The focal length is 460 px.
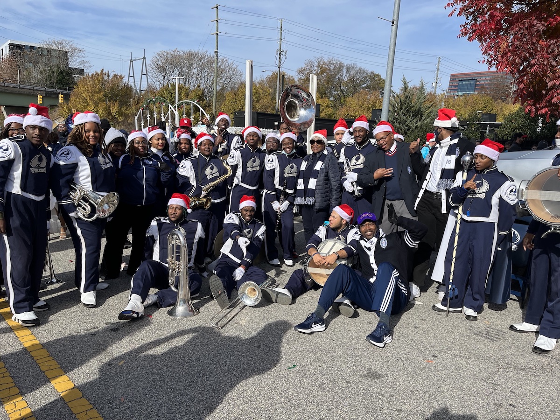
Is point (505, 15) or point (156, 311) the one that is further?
point (505, 15)

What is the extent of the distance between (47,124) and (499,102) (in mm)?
74524

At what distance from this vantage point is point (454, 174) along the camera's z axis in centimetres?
572

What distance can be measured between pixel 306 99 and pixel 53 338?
6572mm

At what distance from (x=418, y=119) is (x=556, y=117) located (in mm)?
15402

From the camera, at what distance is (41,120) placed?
15.2 feet

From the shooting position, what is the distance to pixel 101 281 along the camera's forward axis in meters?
5.98

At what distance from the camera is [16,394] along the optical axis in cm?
331

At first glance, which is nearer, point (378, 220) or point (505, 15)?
point (378, 220)

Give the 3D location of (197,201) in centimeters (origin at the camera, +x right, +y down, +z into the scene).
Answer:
(-119, -12, 655)

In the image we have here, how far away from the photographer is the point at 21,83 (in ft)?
194

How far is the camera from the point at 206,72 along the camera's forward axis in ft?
184

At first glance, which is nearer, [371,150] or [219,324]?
[219,324]

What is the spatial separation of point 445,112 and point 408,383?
3.72 m

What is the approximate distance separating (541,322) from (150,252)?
4.36m

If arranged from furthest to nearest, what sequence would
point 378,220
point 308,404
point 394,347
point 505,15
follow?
point 505,15
point 378,220
point 394,347
point 308,404

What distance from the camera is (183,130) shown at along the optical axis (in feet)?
27.0

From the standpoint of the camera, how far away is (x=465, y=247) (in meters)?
5.12

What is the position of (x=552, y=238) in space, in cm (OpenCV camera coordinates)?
(263, 27, 439)

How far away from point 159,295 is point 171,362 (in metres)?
1.39

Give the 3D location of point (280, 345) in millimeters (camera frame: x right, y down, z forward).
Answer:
(2, 1257, 4238)

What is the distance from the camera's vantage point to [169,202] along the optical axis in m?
5.69

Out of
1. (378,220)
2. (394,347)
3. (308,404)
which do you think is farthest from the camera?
(378,220)
